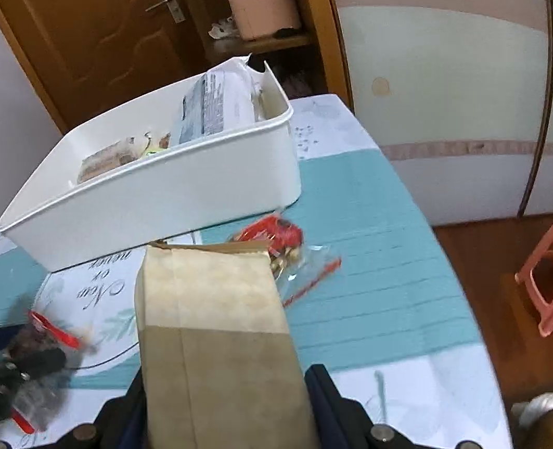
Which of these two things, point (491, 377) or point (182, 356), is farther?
point (491, 377)

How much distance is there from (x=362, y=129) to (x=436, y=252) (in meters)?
0.21

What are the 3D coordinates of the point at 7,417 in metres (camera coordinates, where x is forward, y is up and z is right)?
(0.097, -0.095, -0.141)

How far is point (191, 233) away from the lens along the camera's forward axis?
282 millimetres

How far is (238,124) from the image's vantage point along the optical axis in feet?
0.94

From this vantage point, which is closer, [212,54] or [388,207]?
[388,207]

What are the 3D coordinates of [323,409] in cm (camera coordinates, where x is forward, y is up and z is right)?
(8.3, -5.4, 1.6)

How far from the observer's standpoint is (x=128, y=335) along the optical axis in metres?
0.21

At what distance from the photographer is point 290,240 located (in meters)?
0.22

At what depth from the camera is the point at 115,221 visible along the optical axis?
0.26 m

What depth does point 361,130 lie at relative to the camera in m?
0.37

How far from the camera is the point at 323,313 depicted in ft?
0.65

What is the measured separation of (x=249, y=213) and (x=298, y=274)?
0.257 feet

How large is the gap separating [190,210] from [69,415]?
195mm

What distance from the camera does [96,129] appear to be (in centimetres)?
41.8

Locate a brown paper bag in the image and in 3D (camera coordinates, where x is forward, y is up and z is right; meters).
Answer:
[227, 397], at (0.084, -0.052, -0.014)

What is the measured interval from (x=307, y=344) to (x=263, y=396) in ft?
0.33

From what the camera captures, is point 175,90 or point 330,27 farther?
point 330,27
